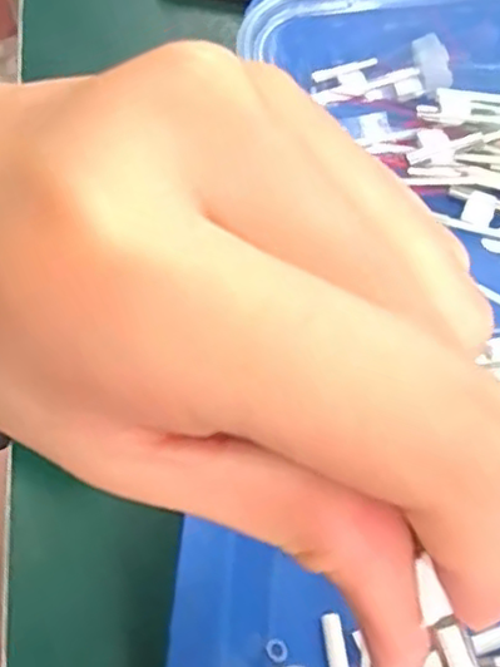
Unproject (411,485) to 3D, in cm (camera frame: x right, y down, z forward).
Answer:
(1.6, 1.5, 8.0)

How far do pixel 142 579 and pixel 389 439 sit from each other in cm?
18.7

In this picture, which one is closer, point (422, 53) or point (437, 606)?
point (437, 606)

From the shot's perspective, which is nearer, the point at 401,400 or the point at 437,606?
the point at 401,400

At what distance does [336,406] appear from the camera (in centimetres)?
7.7

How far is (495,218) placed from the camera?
0.24 m

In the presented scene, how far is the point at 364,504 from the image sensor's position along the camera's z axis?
10.7cm

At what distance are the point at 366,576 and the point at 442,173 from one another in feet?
0.52

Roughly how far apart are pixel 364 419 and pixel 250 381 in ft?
0.04

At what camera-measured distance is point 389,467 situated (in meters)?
0.08

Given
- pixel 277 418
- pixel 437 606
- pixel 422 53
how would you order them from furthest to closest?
pixel 422 53 > pixel 437 606 > pixel 277 418

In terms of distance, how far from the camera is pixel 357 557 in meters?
0.11

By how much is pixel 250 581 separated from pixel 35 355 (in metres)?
0.16

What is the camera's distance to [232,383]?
0.07 meters

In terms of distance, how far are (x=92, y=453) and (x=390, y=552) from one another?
0.139ft

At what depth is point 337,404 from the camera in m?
0.08

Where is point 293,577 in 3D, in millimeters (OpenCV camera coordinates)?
(12, 67, 225)

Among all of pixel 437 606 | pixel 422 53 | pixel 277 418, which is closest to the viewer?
pixel 277 418

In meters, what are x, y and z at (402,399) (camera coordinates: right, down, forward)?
(0.015, 0.006, 0.078)

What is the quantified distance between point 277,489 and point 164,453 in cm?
1.6

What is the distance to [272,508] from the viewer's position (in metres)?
0.11

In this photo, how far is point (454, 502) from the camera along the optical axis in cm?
8.0
